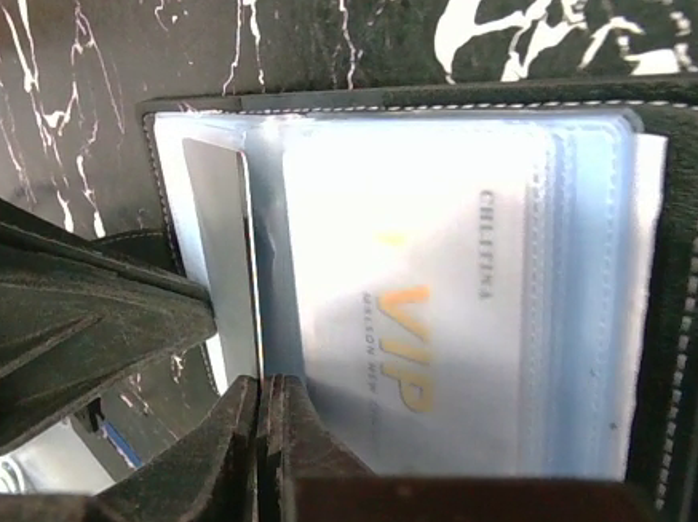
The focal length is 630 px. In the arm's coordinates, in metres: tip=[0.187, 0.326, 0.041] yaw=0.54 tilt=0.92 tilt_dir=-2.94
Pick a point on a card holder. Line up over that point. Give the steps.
Card holder: pixel (695, 110)
Spot straight below the gripper: (303, 364)
Offset right in the picture ≈ 0.061 m
Offset up in the picture ≈ 0.077 m
Picture right, in the arm's axes = (cos(yaw), sin(yaw)) = (cos(0.54), sin(0.54)) = (0.858, 0.514)
Picture up, in the arm's axes = (-sin(yaw), cos(yaw)) = (-0.514, 0.858)
Move = offset right × picture right + offset up × picture up = 0.061 × (0.858, 0.514) + 0.077 × (-0.514, 0.858) = (0.013, 0.097) m
New position = tip + move = (0.187, 0.326) + (0.013, 0.097) = (0.200, 0.423) m
Length of the move = √(0.013² + 0.097²) = 0.098 m
Lined up already (within 0.02 m)? 0.098 ≥ 0.02, so no
